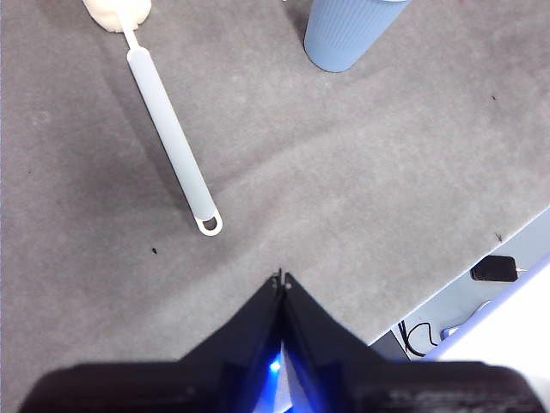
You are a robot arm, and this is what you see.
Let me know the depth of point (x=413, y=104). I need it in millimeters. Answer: 407 millimeters
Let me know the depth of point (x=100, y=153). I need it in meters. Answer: 0.314 meters
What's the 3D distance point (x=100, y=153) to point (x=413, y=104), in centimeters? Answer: 30.4 centimeters
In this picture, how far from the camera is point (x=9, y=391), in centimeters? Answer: 25.2 centimeters
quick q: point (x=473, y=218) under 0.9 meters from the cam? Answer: yes
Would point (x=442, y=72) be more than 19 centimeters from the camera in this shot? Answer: yes
